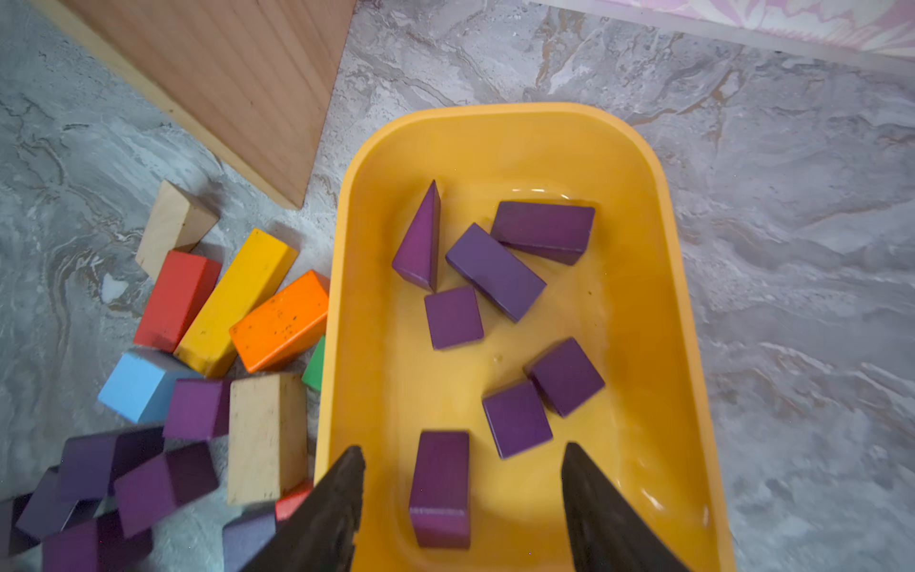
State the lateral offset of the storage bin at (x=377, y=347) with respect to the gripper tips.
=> left 49 mm
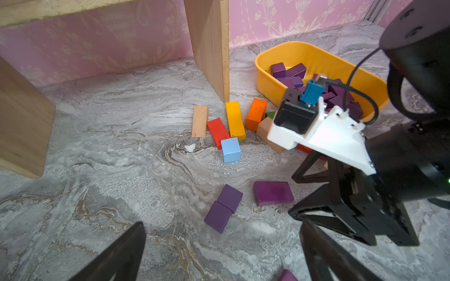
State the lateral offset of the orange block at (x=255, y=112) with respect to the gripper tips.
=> right 64 mm
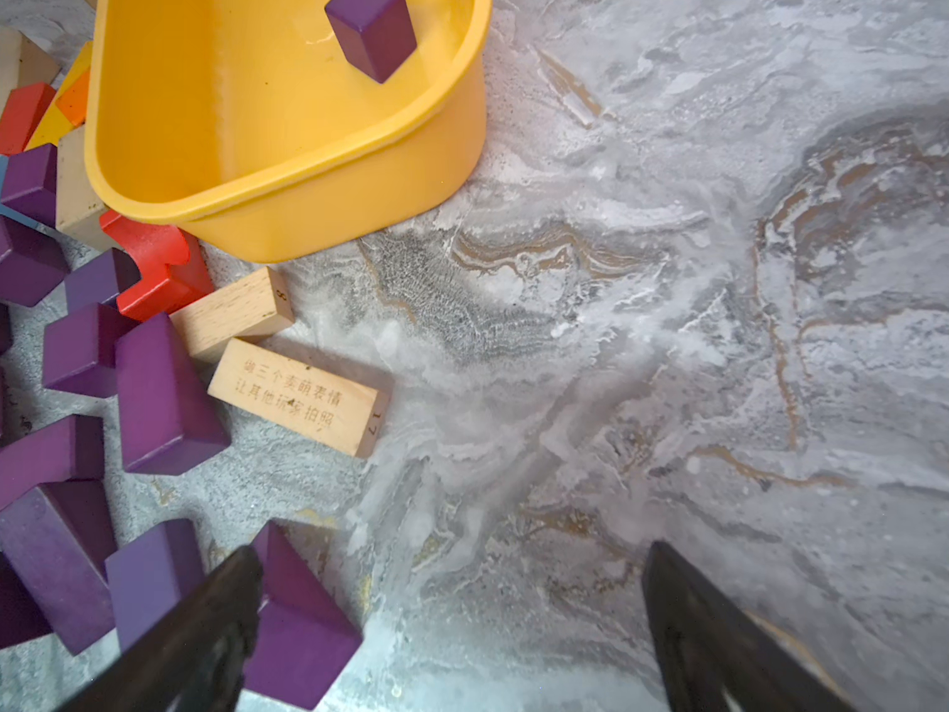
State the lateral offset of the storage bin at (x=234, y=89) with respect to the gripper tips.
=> left 126 mm
